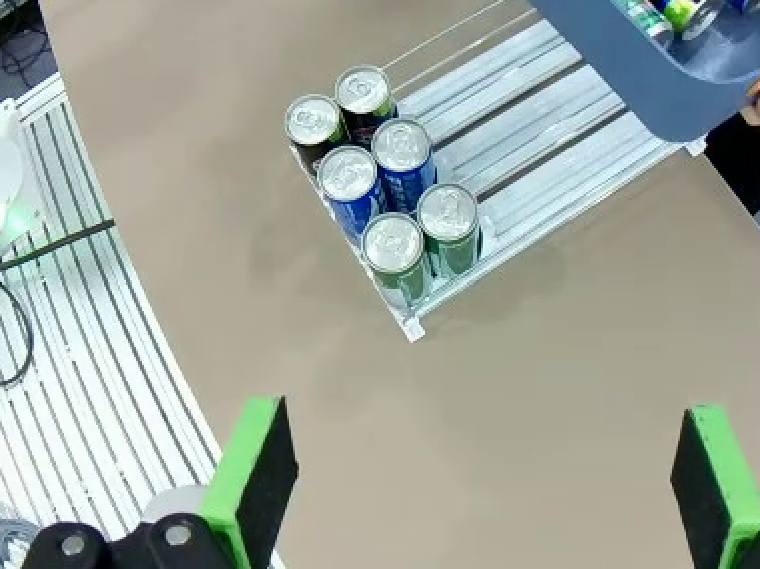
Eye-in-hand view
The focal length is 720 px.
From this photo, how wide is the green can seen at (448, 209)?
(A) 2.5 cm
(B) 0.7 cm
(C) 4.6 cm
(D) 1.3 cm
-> (C)
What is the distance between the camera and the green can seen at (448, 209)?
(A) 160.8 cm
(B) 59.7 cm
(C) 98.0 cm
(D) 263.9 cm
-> (B)
